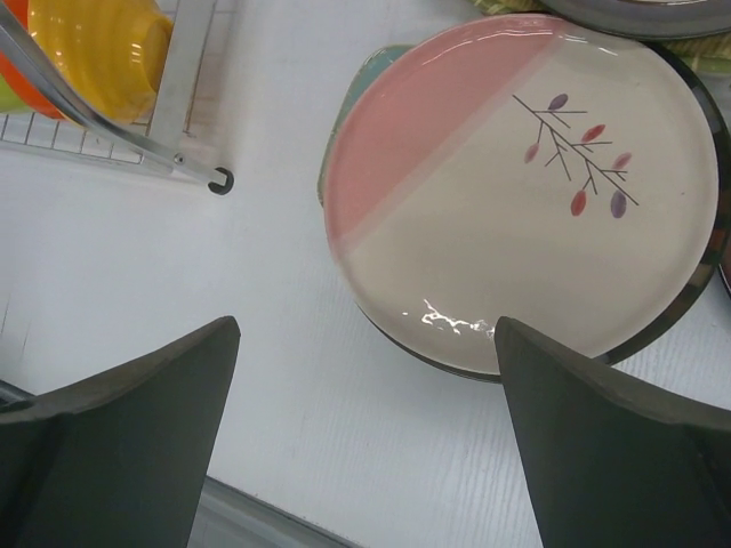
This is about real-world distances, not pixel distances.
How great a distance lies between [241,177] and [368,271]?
18.6 centimetres

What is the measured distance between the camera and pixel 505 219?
0.251m

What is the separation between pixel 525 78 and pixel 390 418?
0.241 metres

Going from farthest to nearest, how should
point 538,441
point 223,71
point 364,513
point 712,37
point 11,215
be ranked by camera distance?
point 11,215 > point 223,71 > point 364,513 > point 712,37 > point 538,441

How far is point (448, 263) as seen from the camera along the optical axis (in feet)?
0.842

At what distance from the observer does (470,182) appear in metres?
0.260

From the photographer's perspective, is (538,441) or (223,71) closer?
(538,441)

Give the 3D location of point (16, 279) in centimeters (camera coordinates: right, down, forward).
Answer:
(-39.1, -0.2, 49.1)

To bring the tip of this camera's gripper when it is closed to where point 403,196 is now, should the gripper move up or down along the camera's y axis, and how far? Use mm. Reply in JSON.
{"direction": "up", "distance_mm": 68}

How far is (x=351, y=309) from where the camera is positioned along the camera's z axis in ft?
1.121

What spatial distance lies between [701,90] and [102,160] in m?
0.412

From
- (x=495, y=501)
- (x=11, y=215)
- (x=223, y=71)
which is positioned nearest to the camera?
(x=495, y=501)

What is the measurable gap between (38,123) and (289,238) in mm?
337

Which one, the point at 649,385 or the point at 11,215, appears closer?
the point at 649,385

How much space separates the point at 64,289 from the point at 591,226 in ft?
1.613

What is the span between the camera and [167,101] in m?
0.331

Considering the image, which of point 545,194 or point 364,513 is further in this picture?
point 364,513

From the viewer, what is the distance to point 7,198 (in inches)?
20.08

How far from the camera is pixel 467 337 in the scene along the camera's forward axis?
0.248 meters

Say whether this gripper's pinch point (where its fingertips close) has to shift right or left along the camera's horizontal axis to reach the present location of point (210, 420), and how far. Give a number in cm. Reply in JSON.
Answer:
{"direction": "left", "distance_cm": 4.3}

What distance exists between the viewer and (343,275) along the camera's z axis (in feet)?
0.883

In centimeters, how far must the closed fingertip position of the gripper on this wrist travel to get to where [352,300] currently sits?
19.3

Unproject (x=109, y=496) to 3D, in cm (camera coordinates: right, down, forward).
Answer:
(-4.6, 3.8, 7.9)

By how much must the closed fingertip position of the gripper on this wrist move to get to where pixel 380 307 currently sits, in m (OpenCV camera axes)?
(0.009, -0.002, 0.111)

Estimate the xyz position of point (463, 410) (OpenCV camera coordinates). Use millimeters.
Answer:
(66, 89, 305)

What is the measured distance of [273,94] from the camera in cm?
38.6

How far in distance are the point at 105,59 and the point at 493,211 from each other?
0.270 metres
